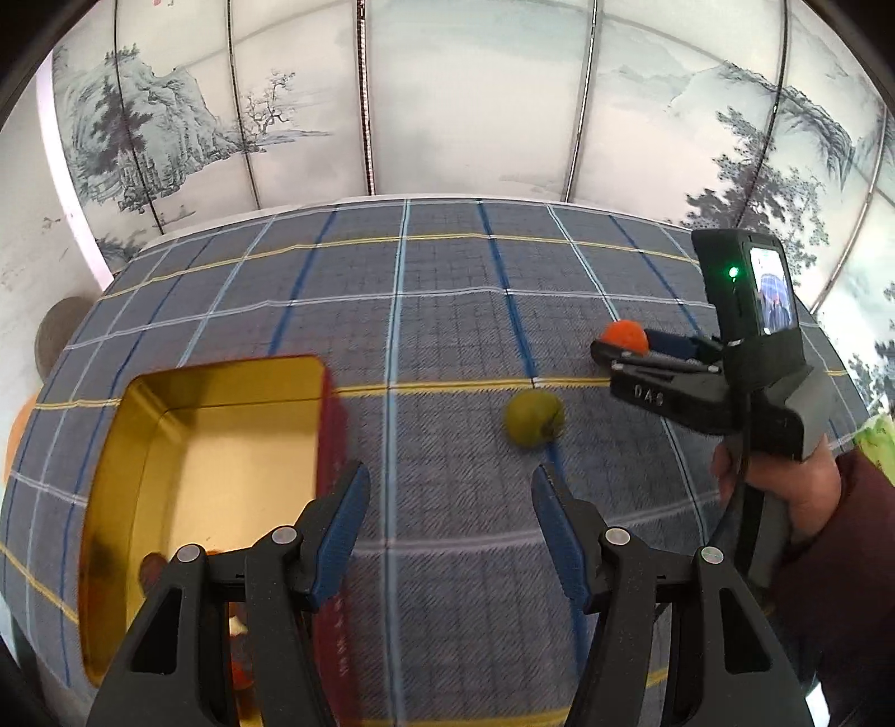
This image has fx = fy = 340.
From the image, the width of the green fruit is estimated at 1.5in.
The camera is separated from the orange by 9.5in.
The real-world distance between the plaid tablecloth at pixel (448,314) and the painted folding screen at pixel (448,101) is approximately 24.4in.
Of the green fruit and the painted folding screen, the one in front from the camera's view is the green fruit.
